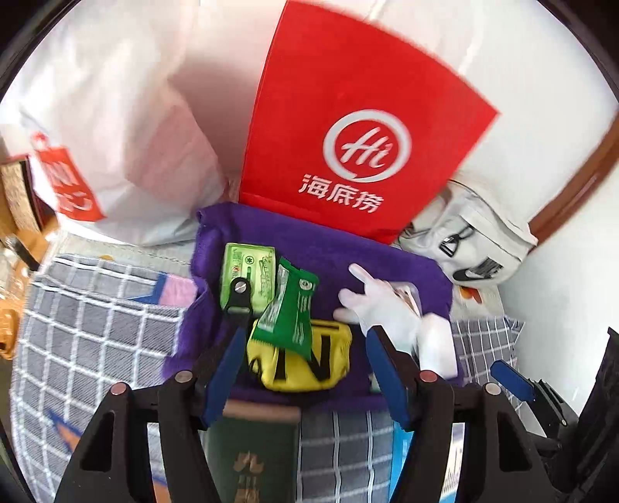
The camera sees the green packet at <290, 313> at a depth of 0.226 meters.
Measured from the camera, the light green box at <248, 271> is 0.241 meters away.
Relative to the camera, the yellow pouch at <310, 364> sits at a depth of 0.221 meters.
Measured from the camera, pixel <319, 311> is 0.274 meters away.
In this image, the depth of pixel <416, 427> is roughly 0.056 meters.
